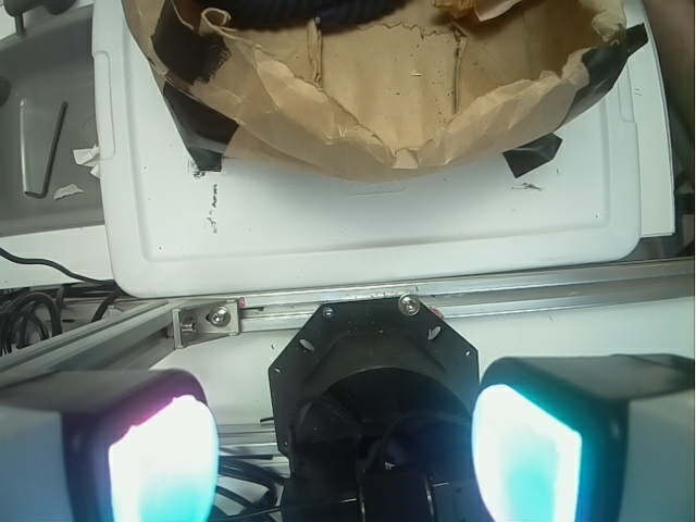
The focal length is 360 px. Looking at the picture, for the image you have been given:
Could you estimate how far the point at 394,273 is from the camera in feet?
0.85

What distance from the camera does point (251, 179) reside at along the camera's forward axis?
261mm

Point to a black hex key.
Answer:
(53,149)
